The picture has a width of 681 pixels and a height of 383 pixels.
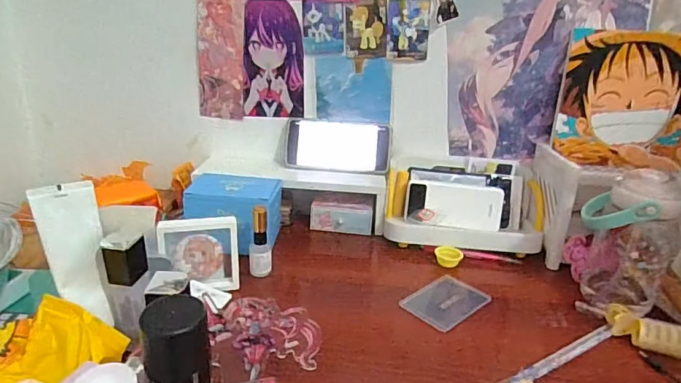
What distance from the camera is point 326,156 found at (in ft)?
2.475

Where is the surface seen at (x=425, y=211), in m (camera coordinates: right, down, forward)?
(0.128, 0.030, 0.708)

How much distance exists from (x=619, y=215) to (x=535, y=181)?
8.07 inches

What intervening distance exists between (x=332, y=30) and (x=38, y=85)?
483mm

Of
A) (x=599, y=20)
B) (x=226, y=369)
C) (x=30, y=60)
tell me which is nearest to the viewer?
(x=226, y=369)

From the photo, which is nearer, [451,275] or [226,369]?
[226,369]

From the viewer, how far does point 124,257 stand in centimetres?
43.1

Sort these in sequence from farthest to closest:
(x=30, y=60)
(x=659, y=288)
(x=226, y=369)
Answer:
(x=30, y=60) > (x=659, y=288) > (x=226, y=369)

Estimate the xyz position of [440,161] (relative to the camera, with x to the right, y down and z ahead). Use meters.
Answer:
(0.163, -0.048, 0.762)

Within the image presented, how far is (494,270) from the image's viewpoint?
64.5cm

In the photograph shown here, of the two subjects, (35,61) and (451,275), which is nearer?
(451,275)

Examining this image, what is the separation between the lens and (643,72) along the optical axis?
2.239ft

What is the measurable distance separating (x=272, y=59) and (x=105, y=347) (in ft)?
1.562

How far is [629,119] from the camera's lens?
700 mm

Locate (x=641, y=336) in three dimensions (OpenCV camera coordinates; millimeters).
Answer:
(326, 157, 509)

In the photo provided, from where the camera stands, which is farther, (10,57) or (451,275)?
(10,57)

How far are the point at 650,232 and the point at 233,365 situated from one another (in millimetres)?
468

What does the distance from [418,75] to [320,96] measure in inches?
6.08

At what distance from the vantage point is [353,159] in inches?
29.59

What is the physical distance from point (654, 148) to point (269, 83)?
0.597 m

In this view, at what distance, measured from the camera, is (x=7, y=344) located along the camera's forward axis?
16.16 inches

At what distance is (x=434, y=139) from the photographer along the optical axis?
754mm

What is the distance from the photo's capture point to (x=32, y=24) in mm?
724
